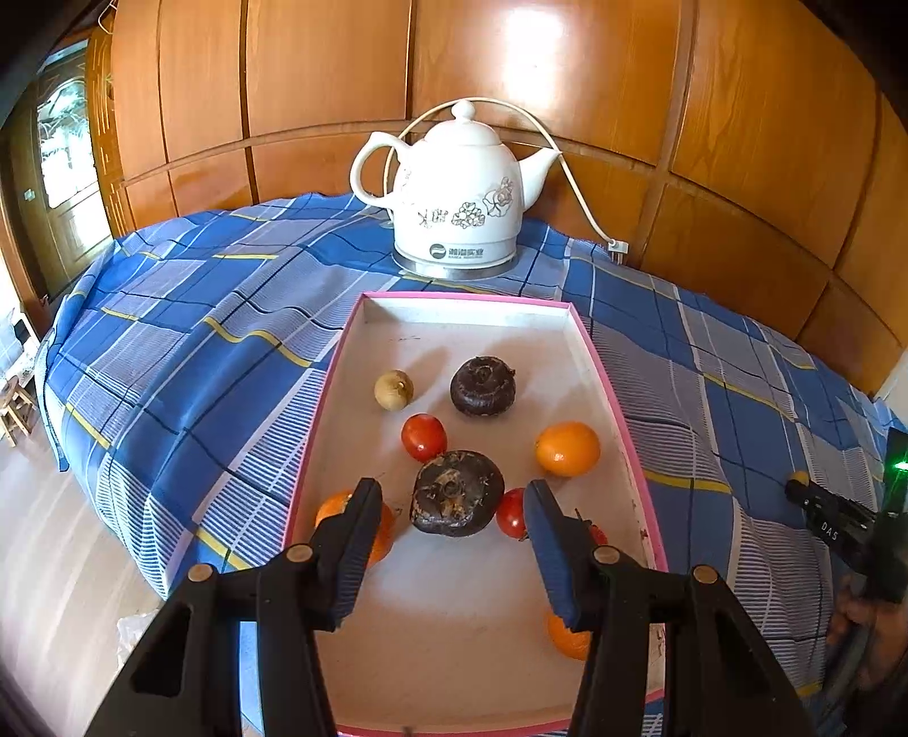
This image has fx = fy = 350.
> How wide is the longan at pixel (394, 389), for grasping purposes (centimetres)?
2.5 cm
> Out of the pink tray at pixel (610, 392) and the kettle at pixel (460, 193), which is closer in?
the pink tray
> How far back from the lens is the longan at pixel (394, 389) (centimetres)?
22.0 cm
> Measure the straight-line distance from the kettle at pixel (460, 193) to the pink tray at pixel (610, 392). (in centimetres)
23.3 cm
